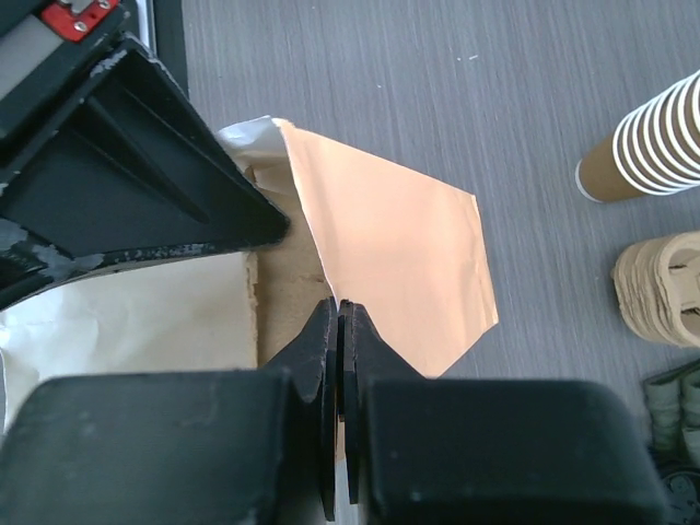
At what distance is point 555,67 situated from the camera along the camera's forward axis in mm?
507

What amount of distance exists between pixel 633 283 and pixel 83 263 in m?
0.462

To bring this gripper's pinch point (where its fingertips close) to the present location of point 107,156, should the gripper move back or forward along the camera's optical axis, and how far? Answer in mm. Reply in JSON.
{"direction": "back", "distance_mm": 30}

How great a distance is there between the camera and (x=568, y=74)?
1.663 feet

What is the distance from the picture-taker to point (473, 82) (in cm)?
50.0

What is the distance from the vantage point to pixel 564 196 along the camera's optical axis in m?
0.492

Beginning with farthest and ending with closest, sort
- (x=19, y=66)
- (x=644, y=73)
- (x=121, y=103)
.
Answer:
(x=644, y=73)
(x=121, y=103)
(x=19, y=66)

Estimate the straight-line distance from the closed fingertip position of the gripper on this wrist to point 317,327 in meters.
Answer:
0.034

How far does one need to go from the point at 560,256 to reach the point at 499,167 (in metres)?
0.123

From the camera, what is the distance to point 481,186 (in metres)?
0.488

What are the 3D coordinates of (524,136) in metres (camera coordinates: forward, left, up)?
(0.497, -0.201, 0.147)

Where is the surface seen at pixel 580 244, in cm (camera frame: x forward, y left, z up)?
(48.7, -26.2, 2.0)

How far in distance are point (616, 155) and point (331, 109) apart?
29.7 cm

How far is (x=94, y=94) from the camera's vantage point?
4.34 inches

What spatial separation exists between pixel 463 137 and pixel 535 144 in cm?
8.6

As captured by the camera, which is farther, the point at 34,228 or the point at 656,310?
the point at 656,310

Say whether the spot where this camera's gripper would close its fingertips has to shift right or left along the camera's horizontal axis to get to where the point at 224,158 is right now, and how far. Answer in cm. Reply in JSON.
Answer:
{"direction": "left", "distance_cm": 4.0}

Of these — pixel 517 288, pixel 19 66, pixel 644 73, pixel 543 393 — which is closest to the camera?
pixel 543 393

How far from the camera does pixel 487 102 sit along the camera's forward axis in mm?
499

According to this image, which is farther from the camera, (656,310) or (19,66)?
(656,310)

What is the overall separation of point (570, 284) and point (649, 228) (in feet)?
0.390

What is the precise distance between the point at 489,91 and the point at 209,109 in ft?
1.064

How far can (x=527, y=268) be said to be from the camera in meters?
0.481

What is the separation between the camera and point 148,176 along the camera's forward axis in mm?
126

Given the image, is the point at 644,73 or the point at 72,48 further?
the point at 644,73

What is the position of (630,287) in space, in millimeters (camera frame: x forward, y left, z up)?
(420, -276, -25)

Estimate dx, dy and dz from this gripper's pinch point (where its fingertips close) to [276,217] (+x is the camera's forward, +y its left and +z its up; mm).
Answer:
(17, 26, 35)
